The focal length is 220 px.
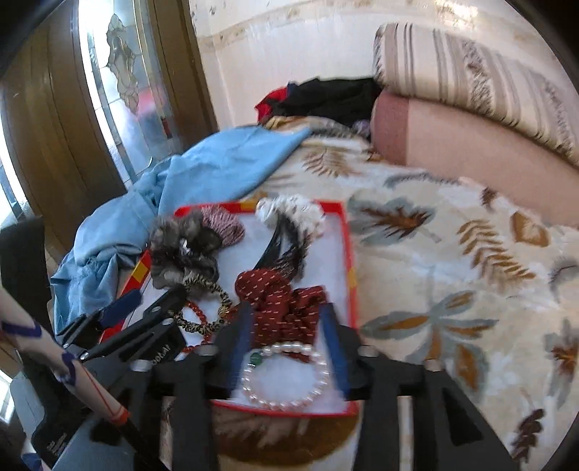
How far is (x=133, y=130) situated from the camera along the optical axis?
693 millimetres

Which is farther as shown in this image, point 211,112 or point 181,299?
point 211,112

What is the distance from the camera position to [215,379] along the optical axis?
69 mm

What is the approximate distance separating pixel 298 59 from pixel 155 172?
2.315 ft

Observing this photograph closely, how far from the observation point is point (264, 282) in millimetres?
197

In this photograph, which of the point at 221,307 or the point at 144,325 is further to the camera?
the point at 221,307

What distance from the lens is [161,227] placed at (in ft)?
0.729

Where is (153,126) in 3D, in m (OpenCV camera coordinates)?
(-0.602, -0.568, 0.769)

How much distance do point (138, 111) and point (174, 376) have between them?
1077mm

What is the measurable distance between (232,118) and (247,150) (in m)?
0.737

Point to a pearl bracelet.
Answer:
(286, 377)

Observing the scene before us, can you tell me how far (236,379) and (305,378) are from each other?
0.373ft

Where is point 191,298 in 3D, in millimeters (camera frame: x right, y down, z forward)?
(-107, 54, 233)

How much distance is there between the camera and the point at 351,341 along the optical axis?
0.286 feet

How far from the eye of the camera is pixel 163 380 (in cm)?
6.3

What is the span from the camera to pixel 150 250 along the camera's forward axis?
0.231 meters

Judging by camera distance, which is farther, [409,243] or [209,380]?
[409,243]

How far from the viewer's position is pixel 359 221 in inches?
12.26
